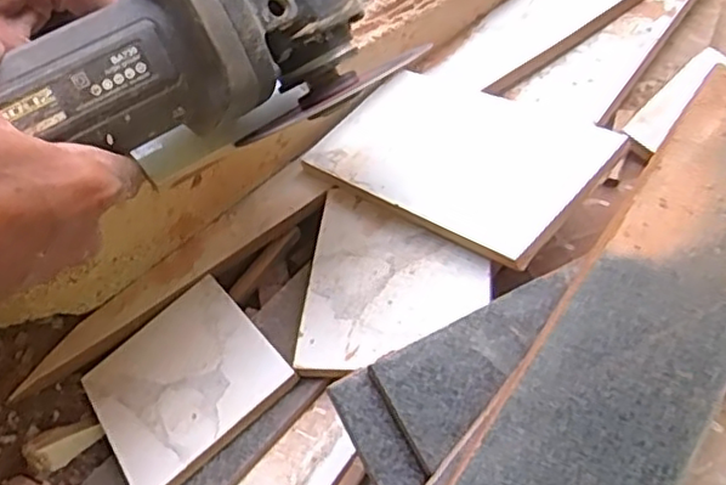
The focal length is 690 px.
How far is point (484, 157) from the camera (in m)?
0.365
